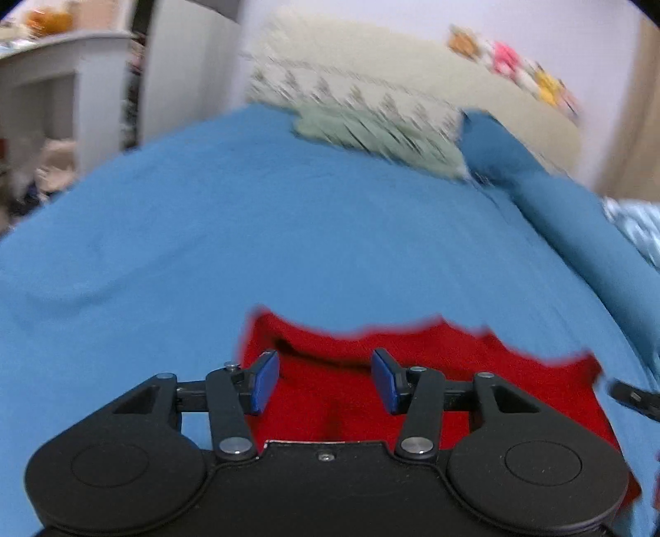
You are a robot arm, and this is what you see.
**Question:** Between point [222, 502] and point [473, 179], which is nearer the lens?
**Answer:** Point [222, 502], I think.

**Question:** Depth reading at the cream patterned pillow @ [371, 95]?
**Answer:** It's 44.8 inches away.

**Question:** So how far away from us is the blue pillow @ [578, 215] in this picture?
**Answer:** The blue pillow @ [578, 215] sits about 25.9 inches away.

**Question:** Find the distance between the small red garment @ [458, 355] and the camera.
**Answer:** Its depth is about 11.9 inches.

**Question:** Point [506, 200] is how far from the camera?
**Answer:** About 38.6 inches.

